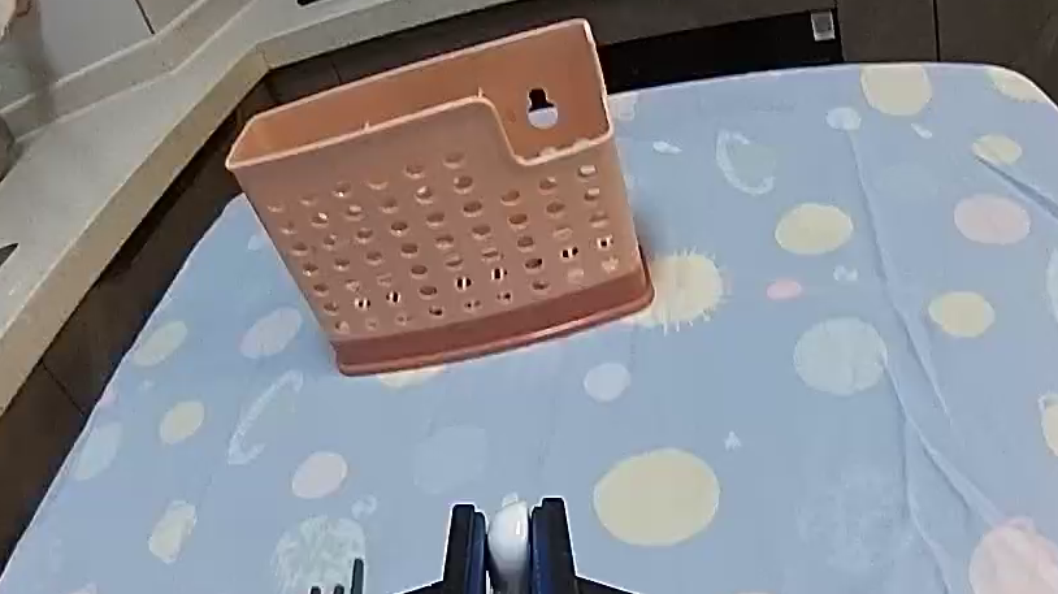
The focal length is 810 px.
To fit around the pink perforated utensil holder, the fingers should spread 0.177 metres.
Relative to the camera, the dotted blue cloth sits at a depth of 0.311 metres.
